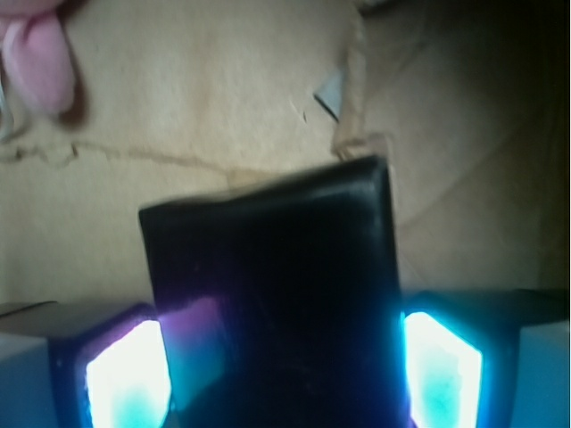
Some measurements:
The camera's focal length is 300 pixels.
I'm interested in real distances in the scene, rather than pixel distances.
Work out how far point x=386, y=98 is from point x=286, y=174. about 30 millimetres
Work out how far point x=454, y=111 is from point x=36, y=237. about 106 millimetres
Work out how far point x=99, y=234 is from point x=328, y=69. about 67 millimetres
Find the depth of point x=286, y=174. about 68 millimetres
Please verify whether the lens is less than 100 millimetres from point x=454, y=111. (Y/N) Y
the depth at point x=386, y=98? about 69 millimetres
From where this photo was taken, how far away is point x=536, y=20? about 68 millimetres
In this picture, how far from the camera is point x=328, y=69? about 69 millimetres
